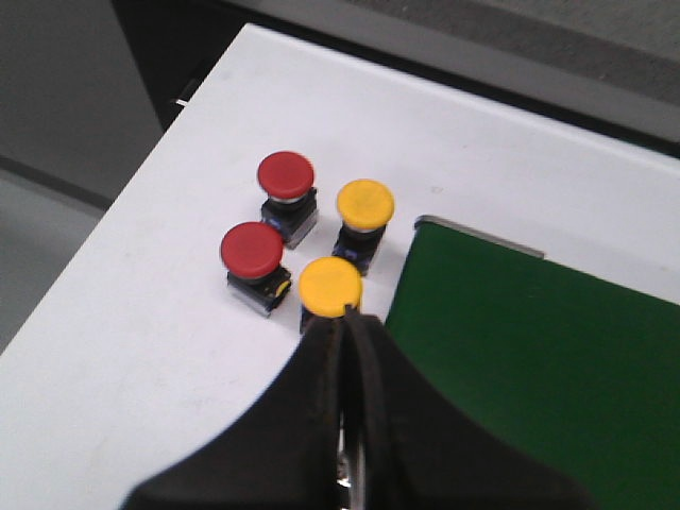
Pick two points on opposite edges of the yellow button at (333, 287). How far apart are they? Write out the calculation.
True span ≈ 3.7 cm
Edges: (298, 287), (361, 287)
Span in the image = 361 - 298 = 63 px
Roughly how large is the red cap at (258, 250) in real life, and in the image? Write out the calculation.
True span ≈ 3.7 cm
Edges: (220, 250), (282, 250)
Span in the image = 282 - 220 = 62 px
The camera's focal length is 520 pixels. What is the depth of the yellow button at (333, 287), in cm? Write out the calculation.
Depth = focal length × true span / span in the image = 520 × 3.7 / 63 = 30.5 cm
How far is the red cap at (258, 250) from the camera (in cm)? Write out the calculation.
Depth = focal length × true span / span in the image = 520 × 3.7 / 62 = 31.0 cm
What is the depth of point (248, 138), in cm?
44.5
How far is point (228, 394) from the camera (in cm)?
34.4
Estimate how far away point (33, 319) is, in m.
0.362
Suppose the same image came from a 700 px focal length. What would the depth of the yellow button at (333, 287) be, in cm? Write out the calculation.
Depth = focal length × true span / span in the image = 700 × 3.7 / 63 = 41.1 cm
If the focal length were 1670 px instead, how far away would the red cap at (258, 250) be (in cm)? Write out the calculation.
Depth = focal length × true span / span in the image = 1670 × 3.7 / 62 = 99.7 cm
